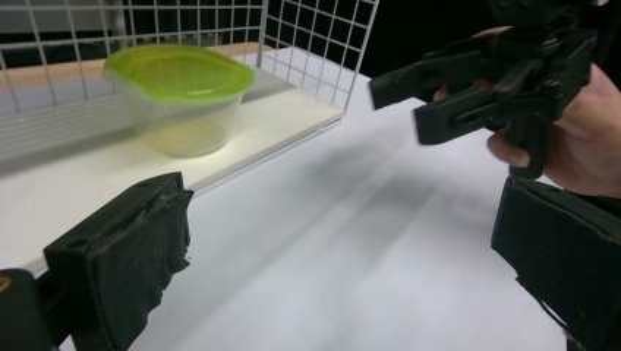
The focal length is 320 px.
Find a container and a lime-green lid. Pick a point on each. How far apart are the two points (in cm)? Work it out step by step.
Container: pixel (173, 114), depth ≈ 22.7 cm
Lime-green lid: pixel (182, 73), depth ≈ 25.9 cm
Gap in the image plane ≈ 4.0 cm
Depth gap = 25.9 - 22.7 = 3.2 cm
Straight-line distance = √(gap in the image plane² + depth gap²) = √(4.0² + 3.2²) = 5.1 cm
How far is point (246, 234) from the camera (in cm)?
23.1
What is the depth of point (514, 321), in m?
0.220
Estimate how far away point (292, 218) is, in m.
0.253
